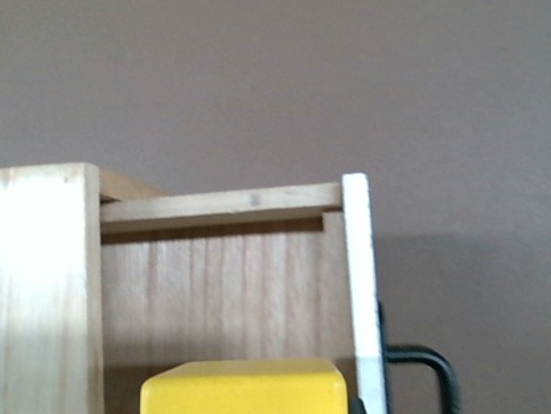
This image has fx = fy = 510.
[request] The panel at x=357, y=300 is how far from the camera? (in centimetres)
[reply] Close to 20.1 centimetres.
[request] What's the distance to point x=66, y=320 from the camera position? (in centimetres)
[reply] Point x=66, y=320 sits about 19.5 centimetres away.
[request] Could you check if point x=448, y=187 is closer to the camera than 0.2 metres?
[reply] No
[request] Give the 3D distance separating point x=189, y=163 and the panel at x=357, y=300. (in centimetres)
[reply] It's about 24.2 centimetres.
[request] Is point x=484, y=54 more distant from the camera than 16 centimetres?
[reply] Yes
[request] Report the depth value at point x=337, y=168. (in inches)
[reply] 15.4 inches or so.
